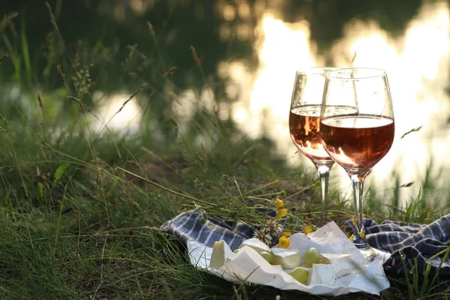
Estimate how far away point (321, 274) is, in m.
1.821
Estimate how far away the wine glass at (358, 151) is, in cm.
187.5
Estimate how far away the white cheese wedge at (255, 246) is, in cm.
187.2
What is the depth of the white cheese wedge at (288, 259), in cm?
185.2
